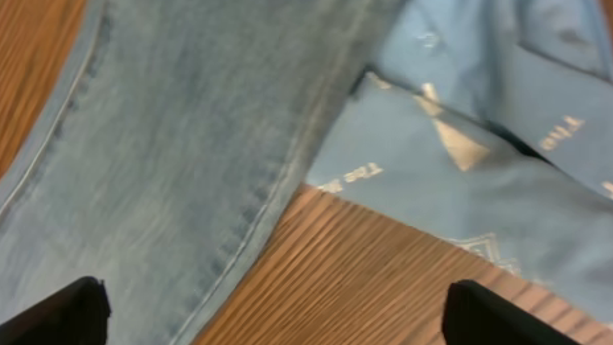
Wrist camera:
### Of pixel [165, 229] and pixel [357, 11], is the latter farther from the camera?
no

### Determine whether pixel [329, 332] or pixel [482, 193] is closer to the camera.
pixel [482, 193]

### How far do you reckon pixel [357, 11] is from pixel [114, 245] (centimeters)? Roughly is fine. Leave out the unit.
22

### Estimate the real-world distance between pixel [165, 229] and pixel [482, 193]. (Unit: centimeters) Roughly is fine. Leave out the unit.
18

### If you stretched a string from pixel [579, 60] straight to pixel [280, 169], how long would it be (centimeters)? Roughly is fine. Leave out the unit.
14

### Please identify which of pixel [579, 60] and pixel [114, 245] is nearest the camera.
pixel [579, 60]

### Let me know whether pixel [280, 169] is farther from the camera than 8 cm.
yes

